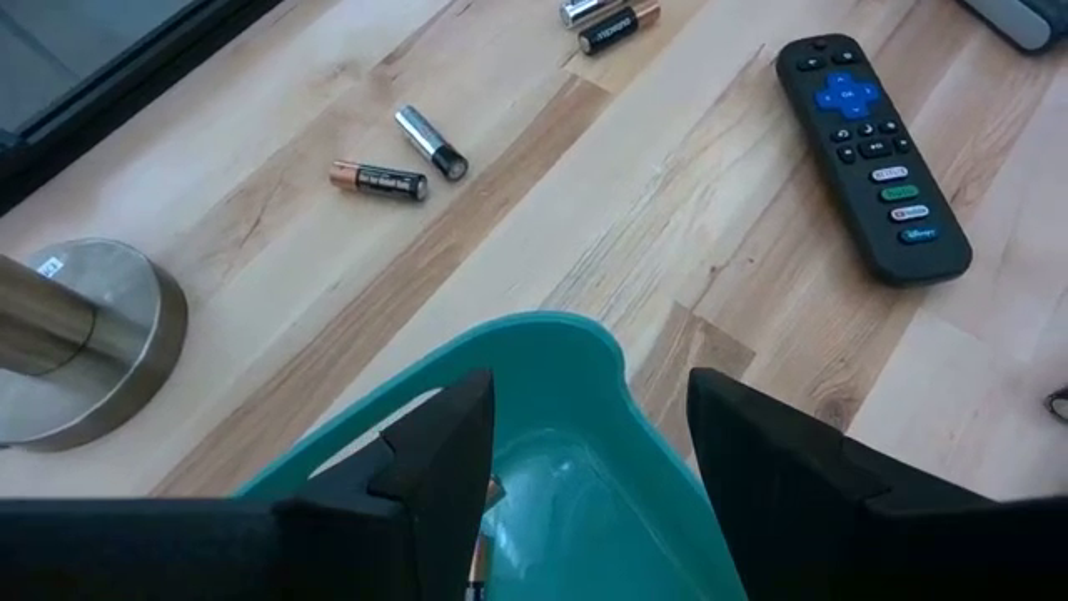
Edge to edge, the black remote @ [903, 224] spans 0.041 metres.
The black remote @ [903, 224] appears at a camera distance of 0.225 metres.
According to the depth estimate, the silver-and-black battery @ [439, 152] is 0.270 metres from the camera.
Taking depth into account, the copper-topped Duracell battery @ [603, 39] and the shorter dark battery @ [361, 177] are 0.153 metres apart.
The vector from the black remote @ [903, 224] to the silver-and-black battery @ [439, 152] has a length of 0.212 metres.
